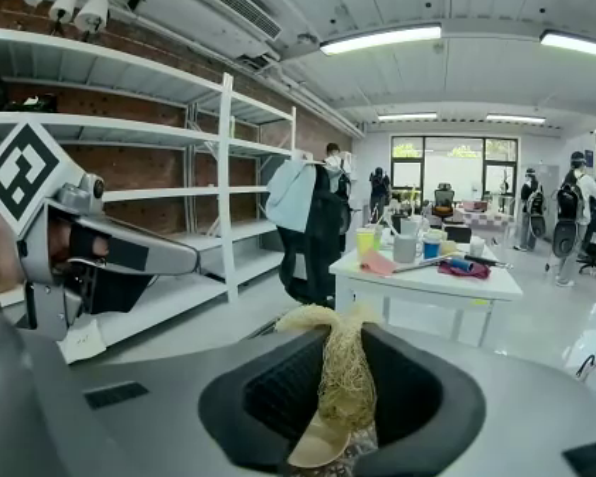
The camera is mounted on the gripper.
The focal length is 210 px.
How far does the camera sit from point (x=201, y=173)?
Depth: 219.4 cm.
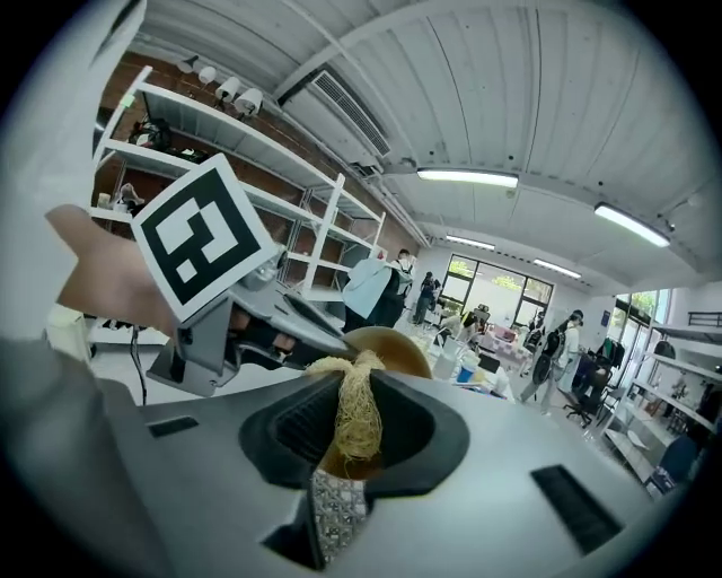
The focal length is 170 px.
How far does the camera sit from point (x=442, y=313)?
Depth: 486.9 cm.
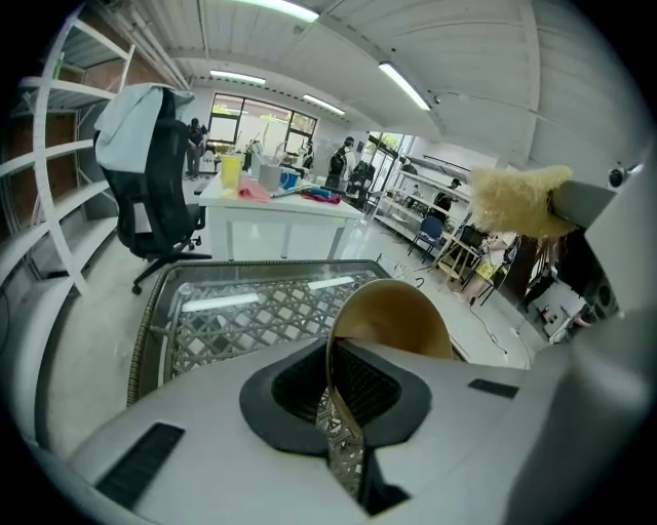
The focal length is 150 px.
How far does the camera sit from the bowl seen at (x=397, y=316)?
Depth: 13.5 cm.
